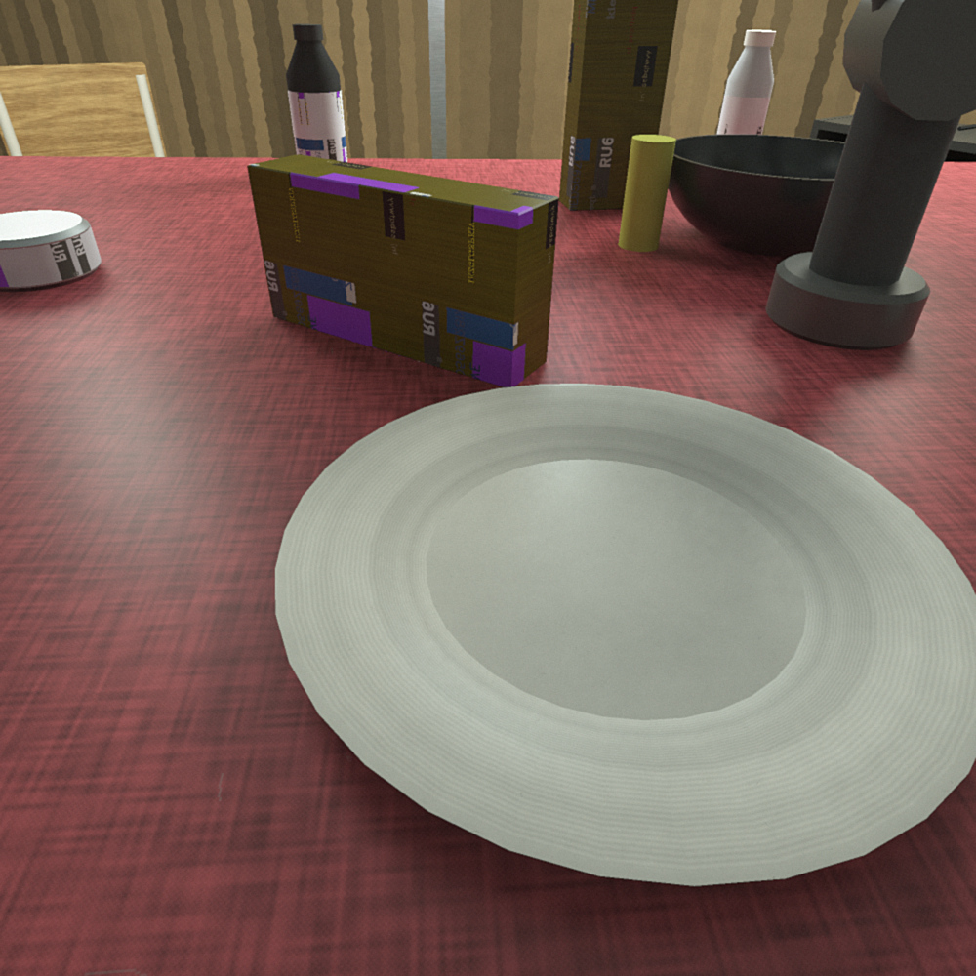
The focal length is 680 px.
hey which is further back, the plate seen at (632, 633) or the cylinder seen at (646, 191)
the cylinder

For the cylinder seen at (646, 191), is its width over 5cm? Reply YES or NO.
NO

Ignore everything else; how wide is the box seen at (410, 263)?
about 9.7cm

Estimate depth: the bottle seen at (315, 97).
about 71.4cm

